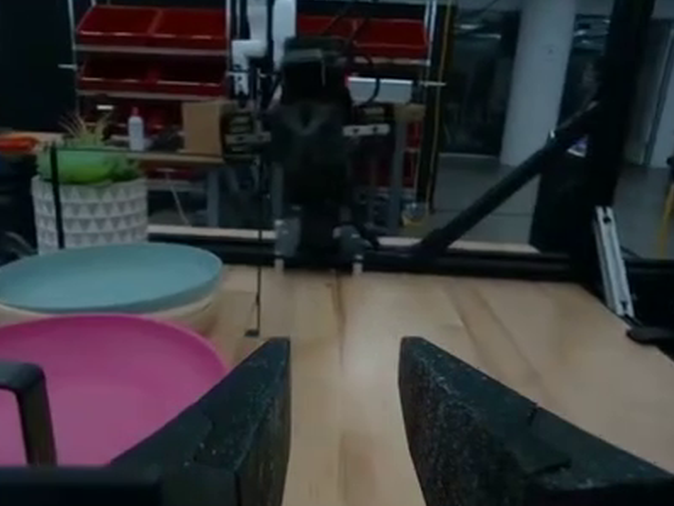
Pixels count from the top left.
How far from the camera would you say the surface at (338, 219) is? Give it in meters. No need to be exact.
The camera is 0.76 meters from the surface at (338, 219).
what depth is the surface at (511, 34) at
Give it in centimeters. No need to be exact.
The depth is 480 centimeters.
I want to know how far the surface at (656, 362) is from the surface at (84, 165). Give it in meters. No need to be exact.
~0.65 meters
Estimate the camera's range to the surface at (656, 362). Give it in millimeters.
Somewhere near 569 millimeters.
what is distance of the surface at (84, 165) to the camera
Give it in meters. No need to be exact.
The camera is 0.62 meters from the surface at (84, 165).
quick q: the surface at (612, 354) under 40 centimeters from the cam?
No.
